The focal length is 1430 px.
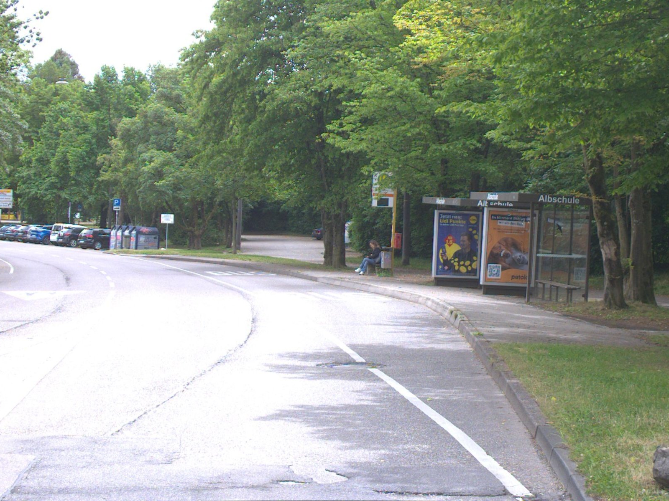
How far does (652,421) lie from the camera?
10.4m

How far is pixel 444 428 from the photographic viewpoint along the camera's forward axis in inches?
441

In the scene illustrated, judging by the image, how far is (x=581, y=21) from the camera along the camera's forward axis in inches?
727

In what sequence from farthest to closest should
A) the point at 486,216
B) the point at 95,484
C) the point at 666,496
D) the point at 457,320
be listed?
the point at 486,216 > the point at 457,320 > the point at 95,484 > the point at 666,496

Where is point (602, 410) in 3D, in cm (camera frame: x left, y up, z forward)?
(-218, -130, 1168)

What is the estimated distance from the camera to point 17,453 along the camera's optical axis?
9606mm

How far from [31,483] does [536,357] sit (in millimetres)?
8936

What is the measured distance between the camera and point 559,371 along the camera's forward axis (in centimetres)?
1505

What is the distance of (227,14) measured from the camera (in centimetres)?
5323

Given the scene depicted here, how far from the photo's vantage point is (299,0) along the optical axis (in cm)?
5412

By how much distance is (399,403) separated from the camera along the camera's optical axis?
13.0 m

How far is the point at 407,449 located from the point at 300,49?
143ft

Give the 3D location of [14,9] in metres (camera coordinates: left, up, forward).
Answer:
(10.40, 7.79, 46.46)

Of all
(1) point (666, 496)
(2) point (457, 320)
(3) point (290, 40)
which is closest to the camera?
(1) point (666, 496)

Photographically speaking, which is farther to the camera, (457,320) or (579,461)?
(457,320)

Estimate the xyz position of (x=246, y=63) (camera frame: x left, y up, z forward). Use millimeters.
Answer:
(3384, 7138, 54835)

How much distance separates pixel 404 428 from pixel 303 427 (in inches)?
31.3

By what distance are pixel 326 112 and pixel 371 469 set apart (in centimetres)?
4431

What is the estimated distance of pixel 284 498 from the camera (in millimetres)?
8180

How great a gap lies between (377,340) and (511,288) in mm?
14993

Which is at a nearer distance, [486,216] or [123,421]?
[123,421]

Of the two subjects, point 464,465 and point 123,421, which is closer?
point 464,465

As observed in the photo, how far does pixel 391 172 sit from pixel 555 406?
35.9 metres
